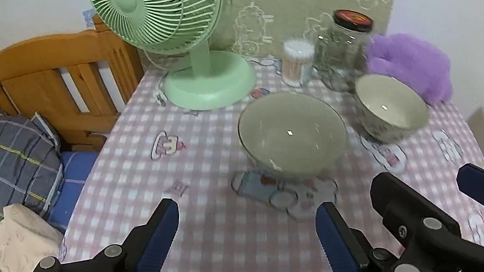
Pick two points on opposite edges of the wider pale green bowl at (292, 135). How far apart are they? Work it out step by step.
Actual span ~ 12.5 cm
Edge pixels: (238, 135), (347, 135)
Apparent span = 347 - 238 = 109 px
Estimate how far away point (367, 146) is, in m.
0.341
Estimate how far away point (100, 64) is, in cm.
53.0
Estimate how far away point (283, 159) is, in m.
0.306
